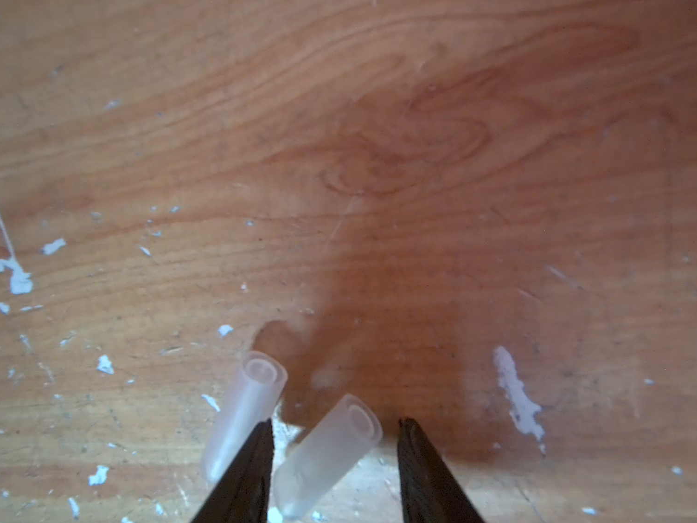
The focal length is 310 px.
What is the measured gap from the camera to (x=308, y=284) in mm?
96

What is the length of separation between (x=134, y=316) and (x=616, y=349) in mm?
148

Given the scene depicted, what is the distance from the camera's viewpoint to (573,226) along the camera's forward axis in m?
0.084

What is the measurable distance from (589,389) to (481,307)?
36mm

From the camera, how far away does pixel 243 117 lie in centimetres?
9.1

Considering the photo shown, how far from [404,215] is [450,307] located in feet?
0.093

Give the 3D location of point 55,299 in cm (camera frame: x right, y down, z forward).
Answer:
(-10.6, 1.3, 10.9)

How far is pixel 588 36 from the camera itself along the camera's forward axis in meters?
0.078

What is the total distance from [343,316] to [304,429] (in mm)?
39

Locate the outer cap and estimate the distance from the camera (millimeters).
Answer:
(244, 412), 95 millimeters

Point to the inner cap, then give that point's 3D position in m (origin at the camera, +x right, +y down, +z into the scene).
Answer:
[326, 463], at (-0.007, 0.057, 0.094)

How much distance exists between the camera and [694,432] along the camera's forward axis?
0.088m

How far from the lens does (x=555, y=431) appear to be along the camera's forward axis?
0.093 meters

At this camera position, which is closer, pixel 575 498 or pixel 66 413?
pixel 575 498

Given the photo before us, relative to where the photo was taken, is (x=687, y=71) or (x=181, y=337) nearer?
(x=687, y=71)

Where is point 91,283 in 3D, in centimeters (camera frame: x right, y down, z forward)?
(-9.1, 0.7, 10.6)

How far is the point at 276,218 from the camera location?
94 millimetres

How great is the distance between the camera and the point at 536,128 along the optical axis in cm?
8.2
